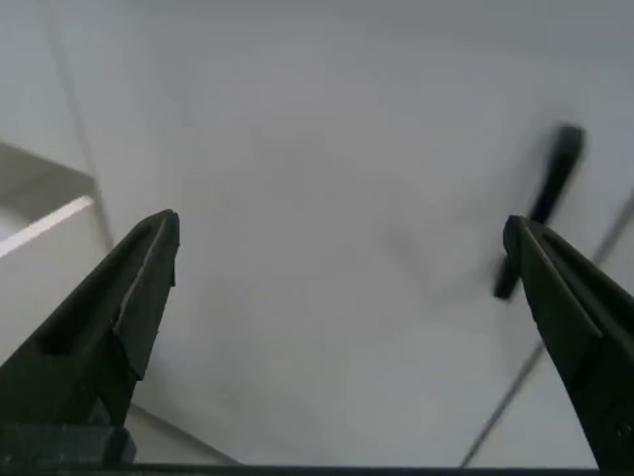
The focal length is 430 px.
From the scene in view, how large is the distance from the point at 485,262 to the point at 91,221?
15.05 inches

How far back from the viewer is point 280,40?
0.255 m

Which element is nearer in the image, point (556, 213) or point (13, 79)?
point (556, 213)

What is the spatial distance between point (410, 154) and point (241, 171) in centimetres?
13.2

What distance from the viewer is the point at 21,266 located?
39.8 cm

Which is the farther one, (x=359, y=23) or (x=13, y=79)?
(x=13, y=79)

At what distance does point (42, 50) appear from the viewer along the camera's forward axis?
0.352m

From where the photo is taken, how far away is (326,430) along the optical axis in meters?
0.445

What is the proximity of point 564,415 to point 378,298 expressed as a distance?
0.489 feet

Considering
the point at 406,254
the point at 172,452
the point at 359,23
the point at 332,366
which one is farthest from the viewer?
the point at 172,452

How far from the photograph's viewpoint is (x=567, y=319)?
0.093 metres

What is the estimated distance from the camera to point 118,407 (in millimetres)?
84

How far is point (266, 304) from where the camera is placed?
1.299 feet

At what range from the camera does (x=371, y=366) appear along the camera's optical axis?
363mm

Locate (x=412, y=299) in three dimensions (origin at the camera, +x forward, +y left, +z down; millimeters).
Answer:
(308, -68, 44)

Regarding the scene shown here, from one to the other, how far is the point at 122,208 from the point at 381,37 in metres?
0.308

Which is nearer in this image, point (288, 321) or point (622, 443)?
point (622, 443)

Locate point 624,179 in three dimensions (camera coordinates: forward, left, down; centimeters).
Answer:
(21.2, -15.1, -2.9)

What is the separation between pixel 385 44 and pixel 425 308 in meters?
0.176

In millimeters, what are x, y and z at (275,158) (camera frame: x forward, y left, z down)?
(305, 30, -57)

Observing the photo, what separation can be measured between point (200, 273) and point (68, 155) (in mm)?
173

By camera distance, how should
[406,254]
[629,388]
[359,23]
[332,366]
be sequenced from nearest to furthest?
[629,388] → [359,23] → [406,254] → [332,366]

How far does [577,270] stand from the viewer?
97 millimetres
